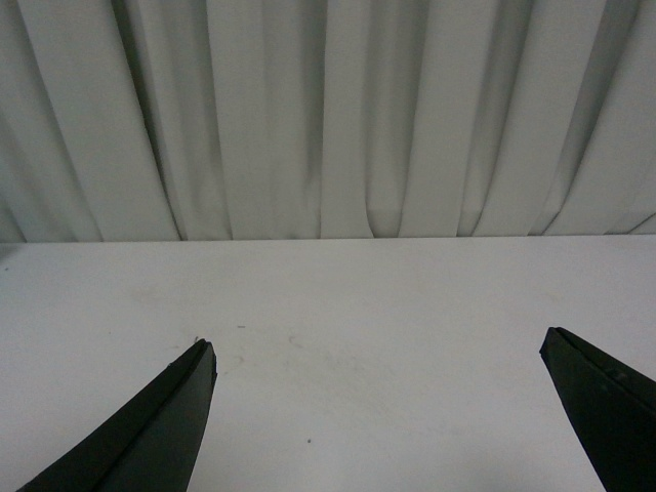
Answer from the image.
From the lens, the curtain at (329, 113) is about 491 mm away.
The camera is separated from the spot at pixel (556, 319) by 500 mm.
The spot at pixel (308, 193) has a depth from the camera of 566 mm.
